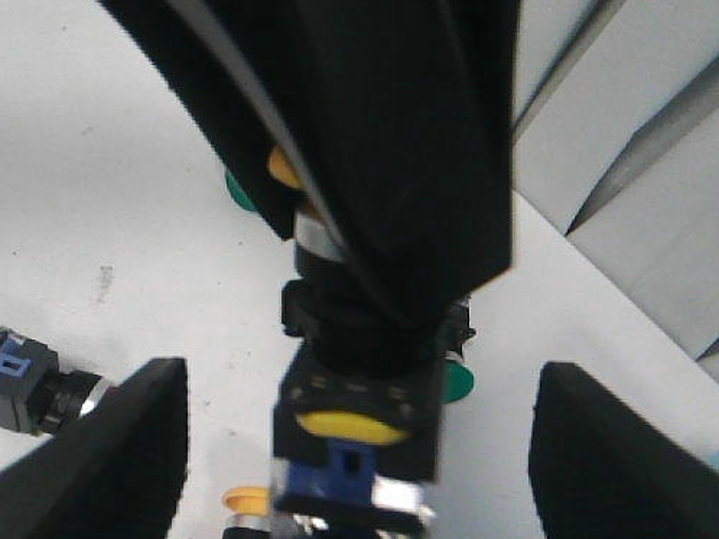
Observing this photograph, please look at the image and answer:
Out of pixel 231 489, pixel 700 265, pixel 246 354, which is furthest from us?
pixel 700 265

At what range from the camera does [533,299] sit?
19.69 inches

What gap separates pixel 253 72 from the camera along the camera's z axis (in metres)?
0.081

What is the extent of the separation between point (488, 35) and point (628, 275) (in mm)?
468

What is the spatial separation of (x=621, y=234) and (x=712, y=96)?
119 mm

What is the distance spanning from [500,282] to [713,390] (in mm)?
172

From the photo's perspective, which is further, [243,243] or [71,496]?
[243,243]

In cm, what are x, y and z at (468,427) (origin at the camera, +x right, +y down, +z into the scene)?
(6.4, 9.2, 42.2)

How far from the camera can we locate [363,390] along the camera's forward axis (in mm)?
138

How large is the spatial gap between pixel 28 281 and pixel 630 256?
0.391m

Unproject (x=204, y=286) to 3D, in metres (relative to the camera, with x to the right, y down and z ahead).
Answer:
(-0.088, 0.010, 0.405)

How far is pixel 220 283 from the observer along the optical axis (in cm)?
41.0

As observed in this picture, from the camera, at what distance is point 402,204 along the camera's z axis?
0.334 ft

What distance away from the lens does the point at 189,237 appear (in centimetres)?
42.0

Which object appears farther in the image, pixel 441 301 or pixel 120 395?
pixel 441 301

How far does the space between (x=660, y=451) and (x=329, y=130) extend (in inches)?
2.21

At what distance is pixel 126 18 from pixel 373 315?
0.064 metres

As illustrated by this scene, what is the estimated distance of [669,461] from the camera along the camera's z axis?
8.5cm

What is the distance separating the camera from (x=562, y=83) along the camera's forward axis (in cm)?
47.3

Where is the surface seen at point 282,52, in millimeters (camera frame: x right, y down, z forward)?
(-9, -25, 81)

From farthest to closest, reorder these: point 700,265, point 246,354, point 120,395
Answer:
point 700,265, point 246,354, point 120,395

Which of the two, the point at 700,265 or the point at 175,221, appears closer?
the point at 175,221

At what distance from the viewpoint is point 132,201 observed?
41.9 centimetres
